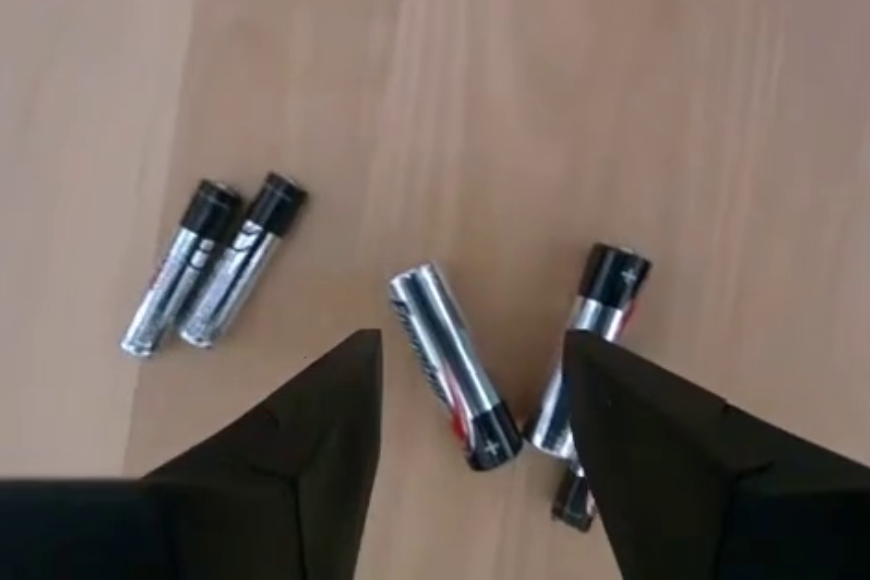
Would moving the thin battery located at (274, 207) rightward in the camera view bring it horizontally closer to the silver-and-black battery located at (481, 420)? yes
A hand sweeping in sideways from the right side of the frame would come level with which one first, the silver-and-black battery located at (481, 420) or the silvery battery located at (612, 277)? the silvery battery
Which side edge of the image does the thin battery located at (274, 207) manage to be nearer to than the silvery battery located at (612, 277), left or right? left
